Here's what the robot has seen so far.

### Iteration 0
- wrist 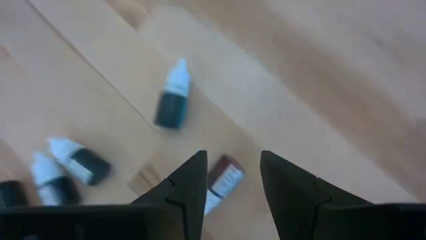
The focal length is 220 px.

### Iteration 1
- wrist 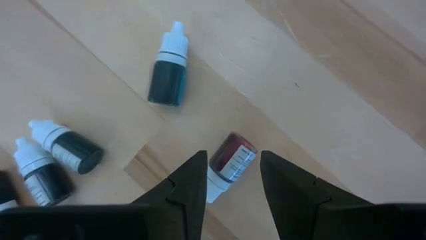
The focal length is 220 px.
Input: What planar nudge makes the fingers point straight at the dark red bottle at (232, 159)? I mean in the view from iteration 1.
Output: left by 0 mm; down by 3 mm
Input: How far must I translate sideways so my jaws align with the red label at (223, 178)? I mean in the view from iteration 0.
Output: left by 5 mm
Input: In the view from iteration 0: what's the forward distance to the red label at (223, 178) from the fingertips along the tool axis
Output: 17 mm
